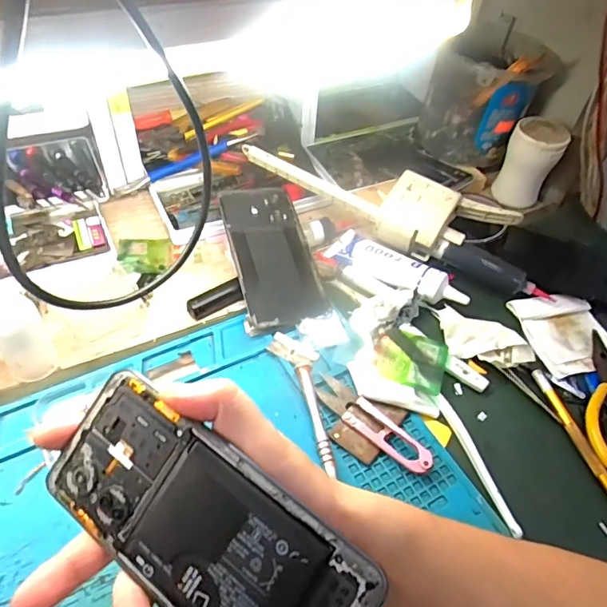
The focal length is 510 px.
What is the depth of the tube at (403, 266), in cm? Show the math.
Edge pixels: (335, 241), (469, 303)
True size across the view ≈ 13.6 cm
Apparent size = sqrt((469 - 335)^2 + (303 - 241)^2) = 148 px
Depth = focal length * true size / apparent size = 510 * 13.6 / 148 = 46.9 cm
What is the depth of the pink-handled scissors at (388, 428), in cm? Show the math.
Edge pixels: (314, 389), (433, 466)
True size across the view ≈ 10.3 cm
Apparent size = sqrt((433 - 314)^2 + (466 - 389)^2) = 142 px
Depth = focal length * true size / apparent size = 510 * 10.3 / 142 = 37.0 cm
